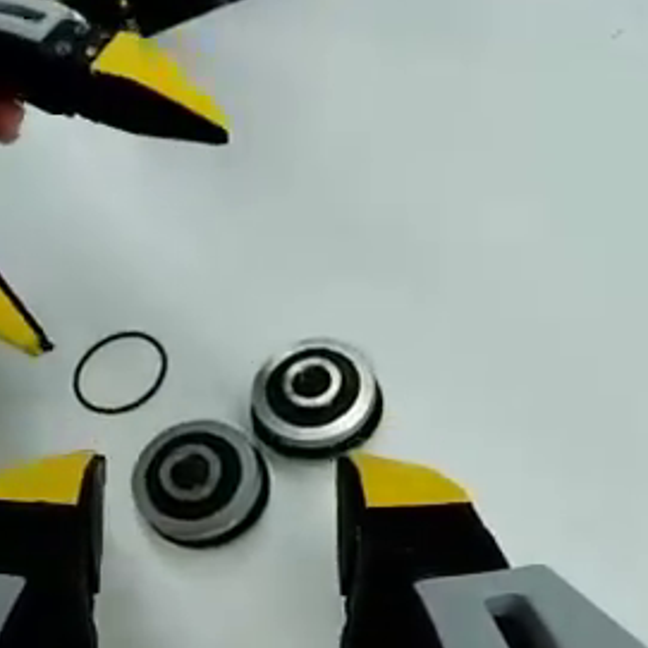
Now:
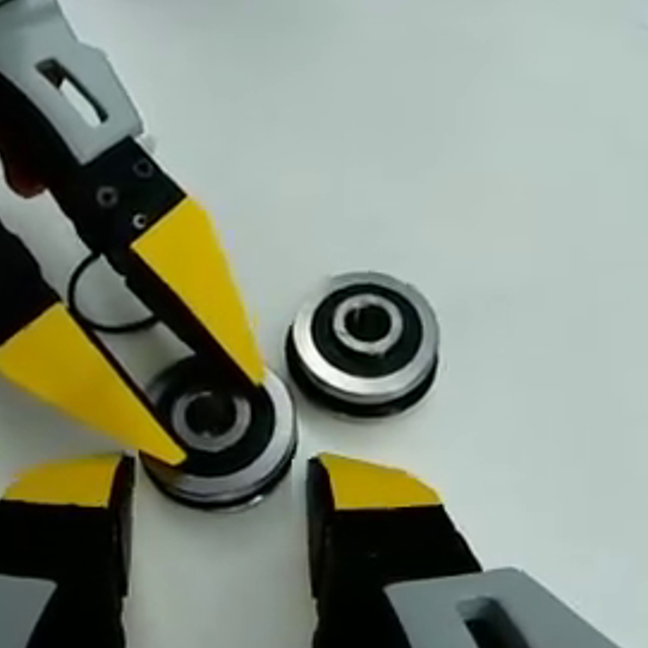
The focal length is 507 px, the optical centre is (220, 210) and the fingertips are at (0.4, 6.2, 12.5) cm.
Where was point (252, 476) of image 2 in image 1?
[232, 516]
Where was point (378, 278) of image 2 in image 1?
[321, 341]
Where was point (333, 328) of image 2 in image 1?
[284, 391]
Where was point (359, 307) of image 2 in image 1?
[304, 370]
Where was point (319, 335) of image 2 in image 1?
[273, 399]
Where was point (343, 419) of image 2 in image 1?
[301, 463]
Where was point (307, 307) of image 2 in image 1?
[263, 376]
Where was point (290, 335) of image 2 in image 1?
[252, 401]
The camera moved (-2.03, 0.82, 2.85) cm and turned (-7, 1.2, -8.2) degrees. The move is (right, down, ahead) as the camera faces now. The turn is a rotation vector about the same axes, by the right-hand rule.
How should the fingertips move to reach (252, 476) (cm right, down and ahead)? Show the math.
Match in image 1: (232, 516)
Lens distortion: too large to triangulate
Estimated depth ~ 10.7 cm
Right of the camera ~ 0.7 cm
Down from the camera ~ 6.2 cm
Offset = (right, down, depth) - fingertips = (0.7, 6.2, 10.7) - (0.4, 6.2, 12.5) = (0.3, 0.0, -1.8) cm
If I closed now, would that point be between the fingertips? yes
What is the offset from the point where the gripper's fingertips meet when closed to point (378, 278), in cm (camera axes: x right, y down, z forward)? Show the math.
Match in image 1: (321, 341)
Lens distortion: small
With the camera's turn undone = (321, 341) rotated by (7, -1.2, 8.2) degrees = (293, 288)
Shift in x = 293 - 378 = -85 px
Pixels from centre = 293 - 220 = 73 px
Depth = (focal length * move right - pixels from centre * move ahead) / shift = (507 * (-2.03) - 73 * 2.85) / (-85) = (-1029.21 - 208.05) / (-85) = -1237.26 / (-85) = 14.6 cm
Right of the camera ~ 4.8 cm
Down from the camera ~ 2.0 cm
Offset = (right, down, depth) - fingertips = (4.8, 2.0, 14.6) - (0.4, 6.2, 12.5) = (4.4, -4.2, 2.1) cm
If I closed now, would that point be between the fingertips? no
